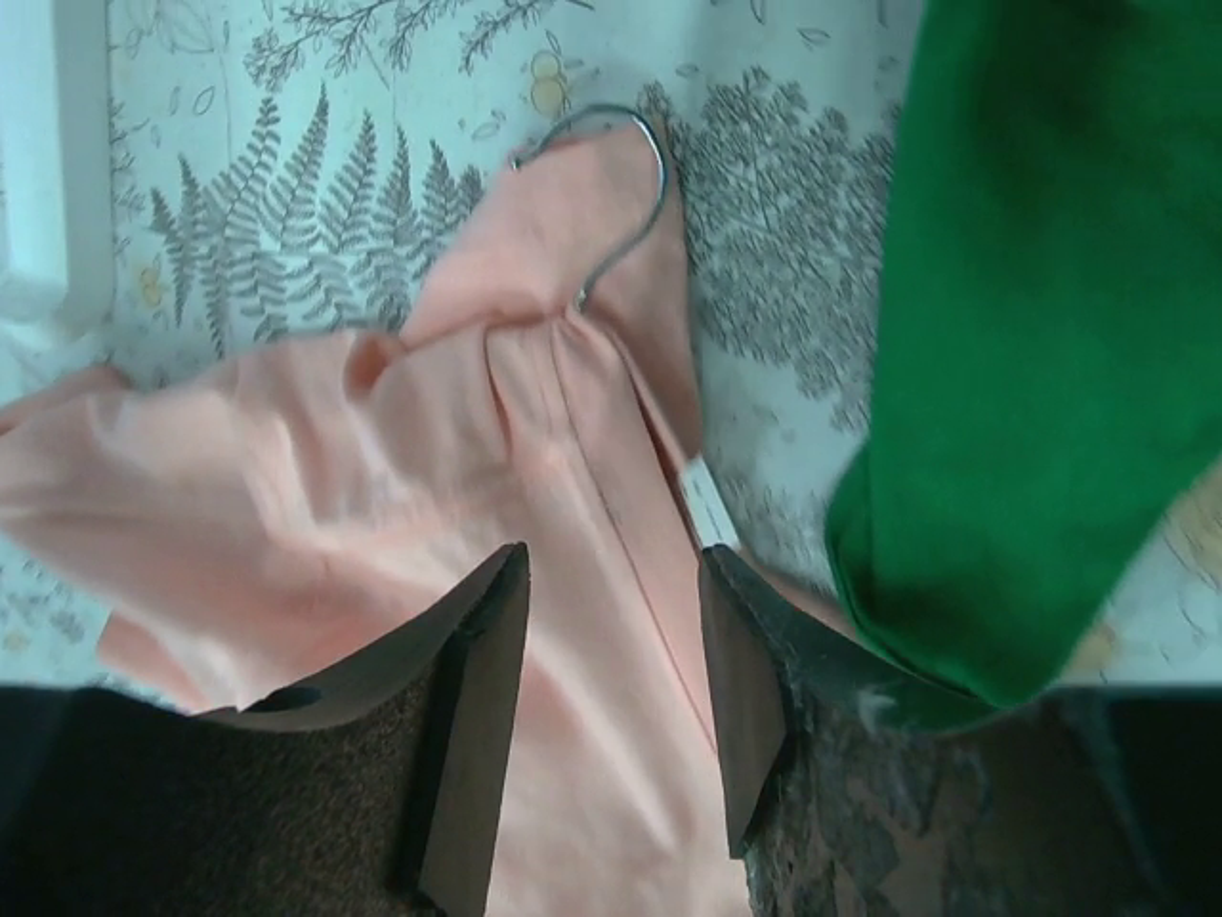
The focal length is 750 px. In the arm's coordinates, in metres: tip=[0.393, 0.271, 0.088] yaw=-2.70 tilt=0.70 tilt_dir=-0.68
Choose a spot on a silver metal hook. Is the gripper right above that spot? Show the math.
Silver metal hook: pixel (634, 115)
Going straight down, the gripper lands at: (690, 486)
Offset right in the image ≈ -0.022 m
Offset up in the image ≈ 0.097 m
Image right, in the arm's axes = (cos(yaw), sin(yaw)) = (cos(-2.70), sin(-2.70)) = (-0.904, -0.427)
Image up, in the arm's axes = (-sin(yaw), cos(yaw)) = (0.427, -0.904)
Move = offset right × image right + offset up × image up = -0.022 × (-0.904, -0.427) + 0.097 × (0.427, -0.904) = (0.061, -0.078) m
Goal = tip + move = (0.393, 0.271) + (0.061, -0.078) = (0.454, 0.193) m
Length of the move = √(0.061² + (-0.078)²) = 0.099 m
Lined up (within 0.02 m)? 0.099 ≥ 0.02, so no
